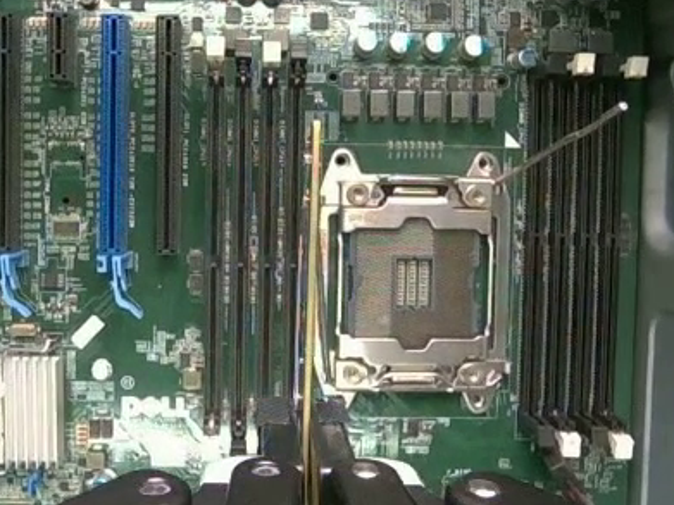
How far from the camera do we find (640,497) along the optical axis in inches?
11.39

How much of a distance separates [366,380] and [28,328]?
13.3 cm

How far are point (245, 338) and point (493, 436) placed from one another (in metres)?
0.107

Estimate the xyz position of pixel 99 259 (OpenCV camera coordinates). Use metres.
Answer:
(-0.087, 0.003, 0.242)

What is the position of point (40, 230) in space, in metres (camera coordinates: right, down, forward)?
(-0.114, -0.008, 0.251)

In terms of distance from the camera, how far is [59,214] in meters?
0.252

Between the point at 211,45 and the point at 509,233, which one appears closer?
the point at 211,45

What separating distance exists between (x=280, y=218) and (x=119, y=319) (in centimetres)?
7.4

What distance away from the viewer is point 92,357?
25.8 cm

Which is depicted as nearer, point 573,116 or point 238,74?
point 238,74

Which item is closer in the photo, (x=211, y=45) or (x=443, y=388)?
(x=211, y=45)

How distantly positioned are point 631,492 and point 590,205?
11.7 centimetres

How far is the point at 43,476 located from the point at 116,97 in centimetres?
15.1

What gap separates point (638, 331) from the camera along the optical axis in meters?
0.287

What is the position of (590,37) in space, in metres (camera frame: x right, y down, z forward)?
(0.098, -0.084, 0.272)

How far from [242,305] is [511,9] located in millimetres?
157

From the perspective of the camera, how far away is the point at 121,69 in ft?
0.796

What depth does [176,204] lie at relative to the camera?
0.837 feet

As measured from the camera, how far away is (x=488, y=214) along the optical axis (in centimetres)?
27.0

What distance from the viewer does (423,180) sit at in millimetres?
266

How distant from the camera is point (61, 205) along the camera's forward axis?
25.2cm
